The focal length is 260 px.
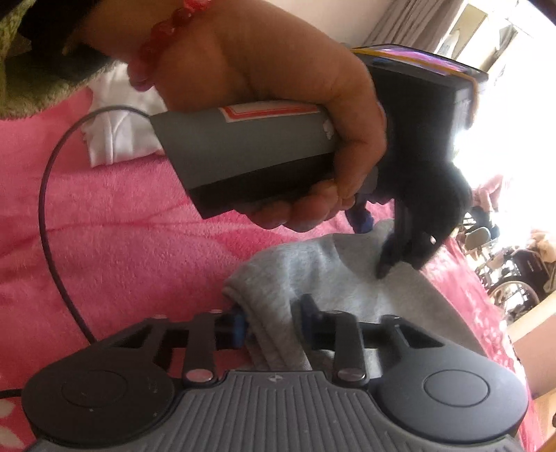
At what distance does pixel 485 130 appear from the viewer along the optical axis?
6.153 ft

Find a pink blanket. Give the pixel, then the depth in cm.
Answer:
[121, 226], 14.1 cm

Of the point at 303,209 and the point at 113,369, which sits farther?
the point at 303,209

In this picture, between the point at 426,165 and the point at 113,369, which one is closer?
the point at 113,369

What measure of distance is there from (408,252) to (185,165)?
0.139m

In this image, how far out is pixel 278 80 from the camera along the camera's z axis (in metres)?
0.075

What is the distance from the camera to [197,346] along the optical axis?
2.74 inches

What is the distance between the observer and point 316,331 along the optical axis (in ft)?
0.308

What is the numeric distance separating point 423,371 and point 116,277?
14.2 centimetres

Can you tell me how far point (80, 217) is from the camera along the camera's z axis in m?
0.128

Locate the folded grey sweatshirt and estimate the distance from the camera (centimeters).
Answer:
(333, 278), 16.2 centimeters

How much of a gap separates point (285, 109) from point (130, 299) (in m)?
0.116

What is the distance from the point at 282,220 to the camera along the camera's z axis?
10.6cm

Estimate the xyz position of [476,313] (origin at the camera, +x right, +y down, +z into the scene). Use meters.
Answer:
(0.286, 0.107, 0.279)

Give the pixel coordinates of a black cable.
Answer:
(42, 215)

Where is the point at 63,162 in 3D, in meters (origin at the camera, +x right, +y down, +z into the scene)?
(-0.165, -0.059, 0.142)

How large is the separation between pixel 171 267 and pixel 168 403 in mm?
109

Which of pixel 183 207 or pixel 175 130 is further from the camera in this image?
pixel 183 207

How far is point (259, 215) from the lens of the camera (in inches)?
4.07

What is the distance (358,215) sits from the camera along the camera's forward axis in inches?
7.28

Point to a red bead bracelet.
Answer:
[166, 27]
